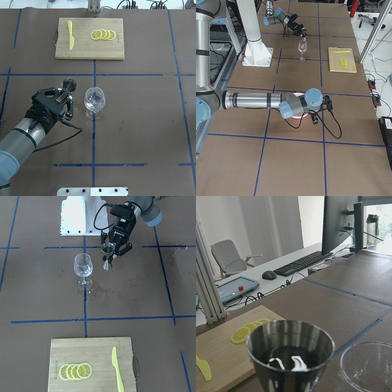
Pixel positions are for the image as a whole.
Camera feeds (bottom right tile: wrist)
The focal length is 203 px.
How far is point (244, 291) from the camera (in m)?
1.081
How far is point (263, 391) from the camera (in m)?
0.409
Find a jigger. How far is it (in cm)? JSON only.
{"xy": [290, 356], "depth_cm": 17.7}
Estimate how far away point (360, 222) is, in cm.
109.4
